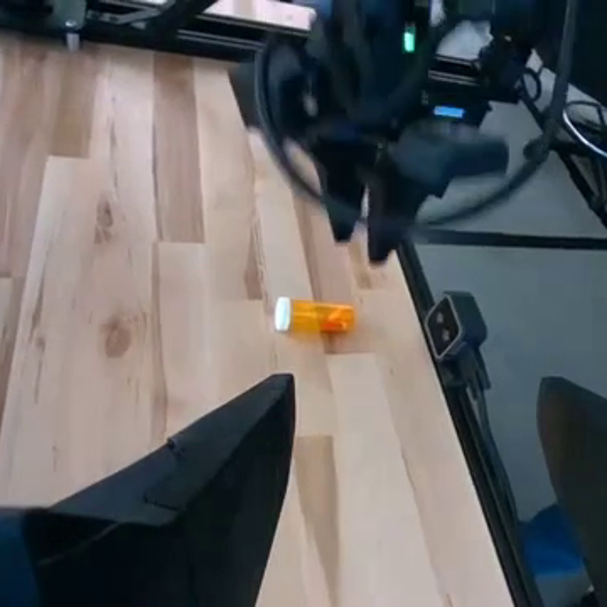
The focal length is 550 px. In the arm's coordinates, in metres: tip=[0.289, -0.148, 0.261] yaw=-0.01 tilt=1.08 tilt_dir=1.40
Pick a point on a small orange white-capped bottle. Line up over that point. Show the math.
Small orange white-capped bottle: at (309, 317)
Going straight down, the gripper lands: below the image
Gap right in the image ≈ 0.007 m
Gap up in the image ≈ 0.228 m
Image right, in the arm's axes = (cos(yaw), sin(yaw)) = (cos(-0.01), sin(-0.01)) = (1.000, -0.010)
Image up, in the arm's axes = (-sin(yaw), cos(yaw)) = (0.010, 1.000)
Move = gap right × image right + gap up × image up = 0.007 × (1.000, -0.010) + 0.228 × (0.010, 1.000) = (0.009, 0.228) m
New position = tip + move = (0.289, -0.148) + (0.009, 0.228) = (0.298, 0.080) m
Length of the move = √(0.009² + 0.228²) = 0.228 m
Lined up before moving (within 0.02 m)? 0.228 ≥ 0.02, so no
